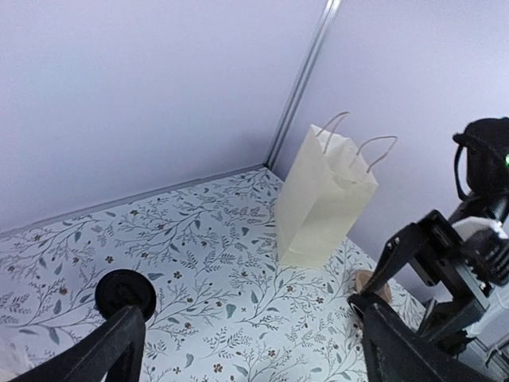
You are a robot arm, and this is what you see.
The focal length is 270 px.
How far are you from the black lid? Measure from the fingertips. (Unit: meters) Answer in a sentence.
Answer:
The gap from the gripper tips to the black lid is around 0.304 m.
